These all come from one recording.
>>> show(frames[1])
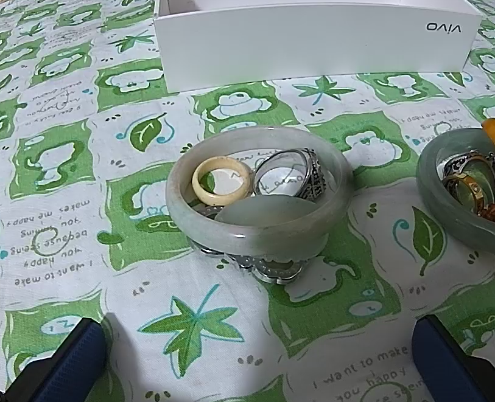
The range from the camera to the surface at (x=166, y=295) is 11.8 cm.
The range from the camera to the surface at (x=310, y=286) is 11.9 cm.
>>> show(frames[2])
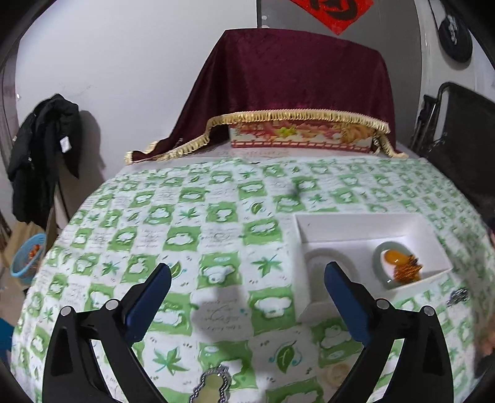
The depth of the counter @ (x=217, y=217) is 24.8 cm.
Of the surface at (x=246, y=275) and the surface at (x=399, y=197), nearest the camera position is the surface at (x=246, y=275).
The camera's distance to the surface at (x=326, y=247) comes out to 20.2 cm.
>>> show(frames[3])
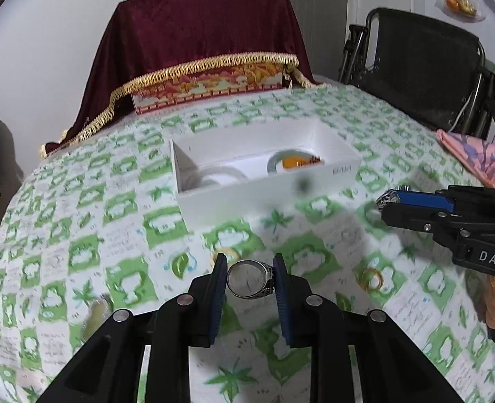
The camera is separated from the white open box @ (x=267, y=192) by 18.3 cm.
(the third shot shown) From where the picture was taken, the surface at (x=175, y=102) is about 47.5 cm away.
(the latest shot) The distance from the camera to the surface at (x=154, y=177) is 23.8 cm.
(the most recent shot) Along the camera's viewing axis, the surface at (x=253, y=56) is 44.3 cm out.
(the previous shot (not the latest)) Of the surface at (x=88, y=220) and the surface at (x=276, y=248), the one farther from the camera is the surface at (x=88, y=220).
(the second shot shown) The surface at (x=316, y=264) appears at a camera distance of 18.6 cm.
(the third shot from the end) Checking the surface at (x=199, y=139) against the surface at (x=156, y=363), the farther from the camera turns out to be the surface at (x=199, y=139).
